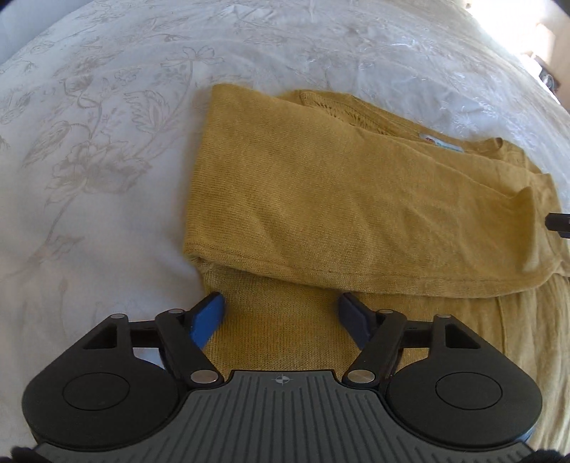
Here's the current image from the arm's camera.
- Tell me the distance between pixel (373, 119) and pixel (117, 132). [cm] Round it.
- about 23cm
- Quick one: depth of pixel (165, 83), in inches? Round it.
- about 8in
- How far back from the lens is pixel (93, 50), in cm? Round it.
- about 27cm
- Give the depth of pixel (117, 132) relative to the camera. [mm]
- about 179mm
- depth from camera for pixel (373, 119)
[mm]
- about 216mm
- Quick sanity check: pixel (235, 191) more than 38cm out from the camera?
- no
